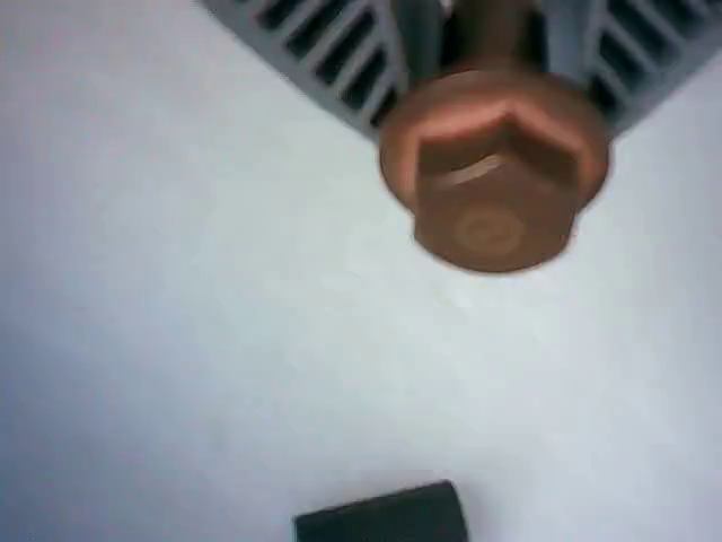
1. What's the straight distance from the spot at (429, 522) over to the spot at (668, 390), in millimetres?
Looks like 136 mm.
